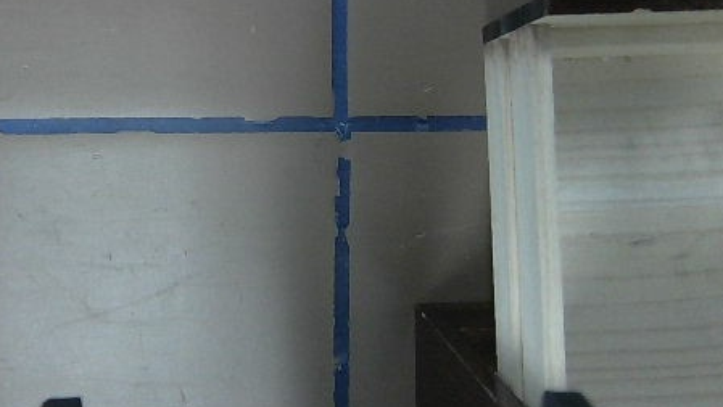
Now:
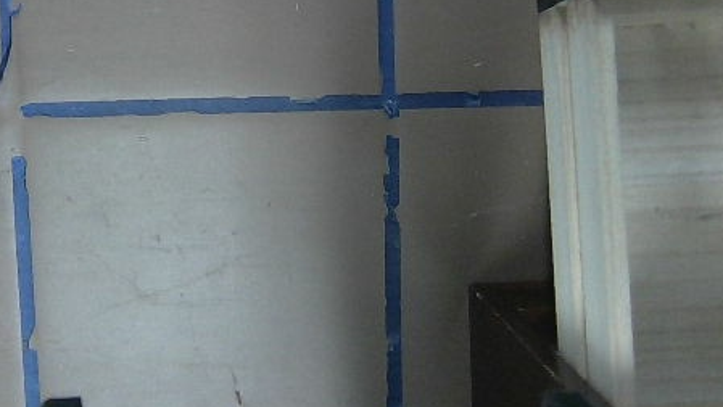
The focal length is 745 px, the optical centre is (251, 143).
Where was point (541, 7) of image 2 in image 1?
[486, 38]
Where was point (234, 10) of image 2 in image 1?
[190, 31]
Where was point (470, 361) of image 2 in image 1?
[416, 380]
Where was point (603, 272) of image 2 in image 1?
[540, 295]
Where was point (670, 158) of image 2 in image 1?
[605, 186]
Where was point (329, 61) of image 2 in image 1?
[282, 84]
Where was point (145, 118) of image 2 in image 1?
[99, 136]
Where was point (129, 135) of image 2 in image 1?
[83, 153]
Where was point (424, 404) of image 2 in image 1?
out of view
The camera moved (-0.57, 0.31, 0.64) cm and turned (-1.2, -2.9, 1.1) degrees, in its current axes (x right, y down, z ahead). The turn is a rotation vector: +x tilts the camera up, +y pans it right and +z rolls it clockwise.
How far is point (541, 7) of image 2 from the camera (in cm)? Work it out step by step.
Match in image 1: (486, 38)
Lens distortion: small
With the camera's turn undone = (486, 38) rotated by (1.2, 2.9, -1.1) degrees = (527, 15)
Shift in x = 527 - 541 = -14 px
Pixels from centre = 527 - 251 = 276 px
Depth = (focal length * move right - pixels from centre * move ahead) / shift = (745 * (-0.57) - 276 * 0.64) / (-14) = (-424.65 - 176.64) / (-14) = -601.29 / (-14) = 42.9 cm
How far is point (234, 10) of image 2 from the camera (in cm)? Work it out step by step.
Match in image 1: (190, 31)
Lens distortion: small
With the camera's turn undone = (190, 31) rotated by (1.2, 2.9, -1.1) degrees = (225, 16)
Shift in x = 225 - 234 = -9 px, too small to triangulate
Depth ~ 47.7 cm
